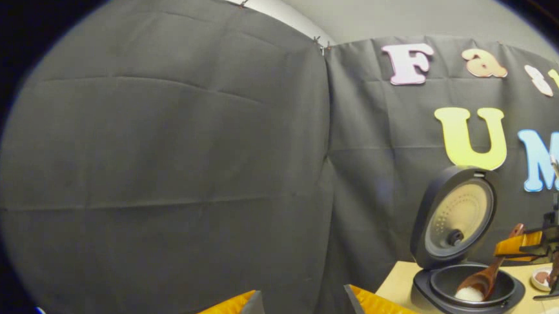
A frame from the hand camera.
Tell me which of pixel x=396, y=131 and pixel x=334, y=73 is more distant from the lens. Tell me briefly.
Pixel x=334, y=73 is more distant.

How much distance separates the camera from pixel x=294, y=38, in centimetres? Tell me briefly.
It's 103.9 cm away.

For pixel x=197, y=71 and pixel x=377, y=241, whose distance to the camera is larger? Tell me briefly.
Looks like pixel x=377, y=241.

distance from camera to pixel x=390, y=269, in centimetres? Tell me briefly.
Maybe 74.0 cm.

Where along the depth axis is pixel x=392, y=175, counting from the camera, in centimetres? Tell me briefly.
The depth is 82.1 cm.

